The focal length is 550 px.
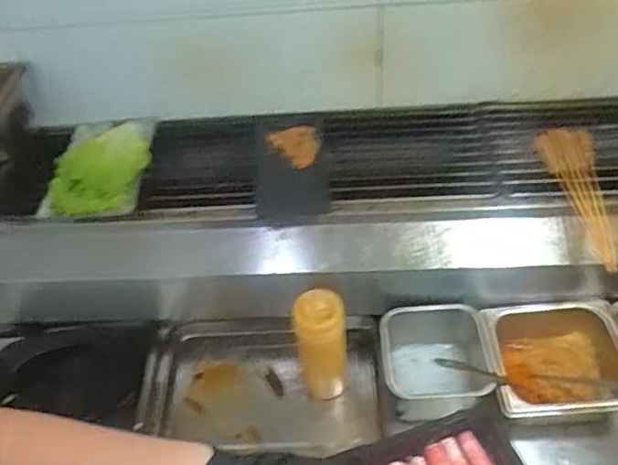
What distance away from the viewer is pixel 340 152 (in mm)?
797

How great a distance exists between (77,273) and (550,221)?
653mm

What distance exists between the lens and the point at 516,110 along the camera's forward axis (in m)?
0.825

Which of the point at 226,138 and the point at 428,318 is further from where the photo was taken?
the point at 226,138

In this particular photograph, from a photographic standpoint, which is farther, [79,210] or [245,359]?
[245,359]

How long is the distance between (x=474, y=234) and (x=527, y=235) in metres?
0.068

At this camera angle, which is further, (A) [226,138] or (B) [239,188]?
(A) [226,138]

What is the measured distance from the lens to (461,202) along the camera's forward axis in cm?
73.4

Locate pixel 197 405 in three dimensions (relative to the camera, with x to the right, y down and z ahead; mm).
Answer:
(-165, 256, 819)

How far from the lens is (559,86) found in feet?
3.052

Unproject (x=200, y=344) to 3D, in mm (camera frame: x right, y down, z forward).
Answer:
(-174, 180, 884)

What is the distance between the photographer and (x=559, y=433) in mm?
754

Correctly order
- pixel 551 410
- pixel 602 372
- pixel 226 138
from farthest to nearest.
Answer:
1. pixel 226 138
2. pixel 602 372
3. pixel 551 410

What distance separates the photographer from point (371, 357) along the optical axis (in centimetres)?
88.7

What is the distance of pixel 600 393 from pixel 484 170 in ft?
1.059

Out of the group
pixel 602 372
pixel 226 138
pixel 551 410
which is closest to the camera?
pixel 551 410

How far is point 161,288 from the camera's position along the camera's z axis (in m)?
0.794

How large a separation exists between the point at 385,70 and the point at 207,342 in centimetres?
52.6

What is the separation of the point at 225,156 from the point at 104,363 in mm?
389

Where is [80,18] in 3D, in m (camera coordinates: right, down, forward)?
(-0.348, -0.326, 0.839)

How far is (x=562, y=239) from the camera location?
2.364 ft

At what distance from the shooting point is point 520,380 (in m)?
0.777

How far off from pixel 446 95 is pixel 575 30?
216mm
